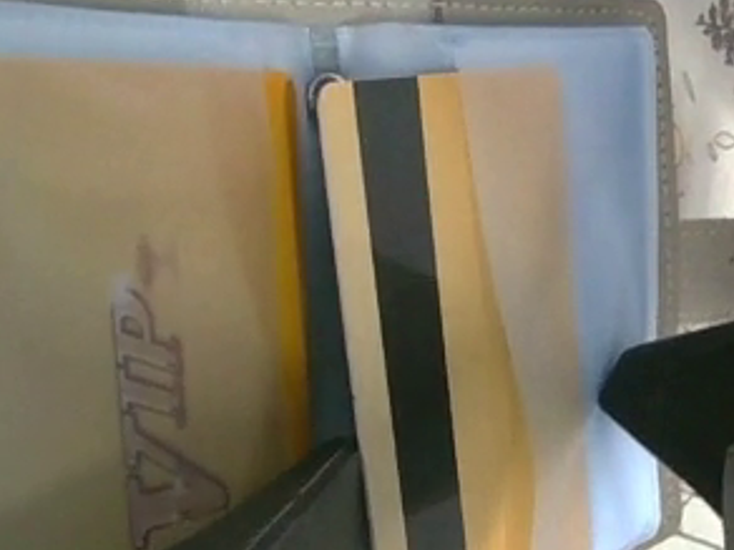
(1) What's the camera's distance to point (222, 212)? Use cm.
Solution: Estimated at 12.8 cm.
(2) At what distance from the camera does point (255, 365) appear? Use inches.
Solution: 5.2 in.
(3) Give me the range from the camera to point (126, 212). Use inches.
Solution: 4.7 in, roughly.
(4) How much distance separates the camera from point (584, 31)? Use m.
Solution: I'd estimate 0.173 m.
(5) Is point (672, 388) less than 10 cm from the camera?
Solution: No.
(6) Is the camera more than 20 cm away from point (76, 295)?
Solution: No.
